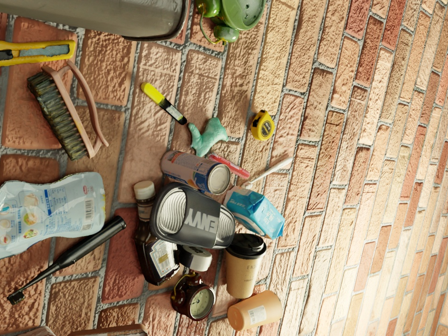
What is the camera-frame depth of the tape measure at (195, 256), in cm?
85.0
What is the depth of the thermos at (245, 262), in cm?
94.8
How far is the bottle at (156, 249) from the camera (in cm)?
78.1
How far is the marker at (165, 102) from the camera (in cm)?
75.3
